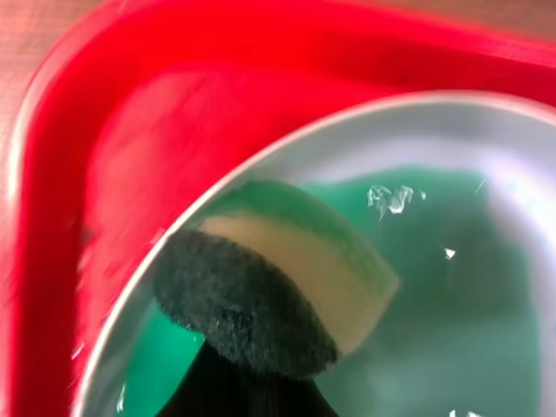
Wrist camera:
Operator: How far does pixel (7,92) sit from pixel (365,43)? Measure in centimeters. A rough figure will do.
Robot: The distance is about 9cm.
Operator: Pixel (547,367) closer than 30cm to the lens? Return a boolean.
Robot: True
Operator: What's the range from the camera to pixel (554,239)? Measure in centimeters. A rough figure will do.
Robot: Around 11cm.
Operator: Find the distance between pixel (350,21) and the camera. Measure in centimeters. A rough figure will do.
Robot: Roughly 9cm from the viewpoint.
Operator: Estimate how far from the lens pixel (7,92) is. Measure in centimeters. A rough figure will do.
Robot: The depth is 9cm.
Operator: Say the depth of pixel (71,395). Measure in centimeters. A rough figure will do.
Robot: Close to 10cm.
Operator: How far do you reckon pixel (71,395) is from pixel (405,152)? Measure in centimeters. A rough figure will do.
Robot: Best guess: 11cm.
